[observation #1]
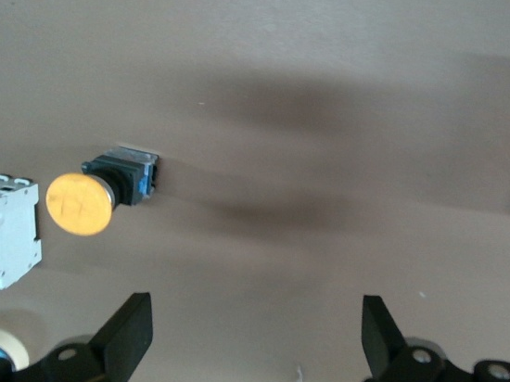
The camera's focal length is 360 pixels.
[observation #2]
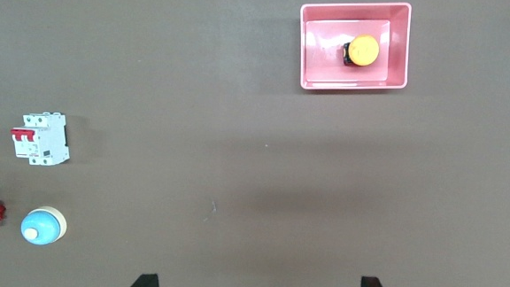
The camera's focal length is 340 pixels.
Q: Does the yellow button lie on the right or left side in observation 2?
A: right
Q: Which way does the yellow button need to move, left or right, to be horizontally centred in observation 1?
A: right
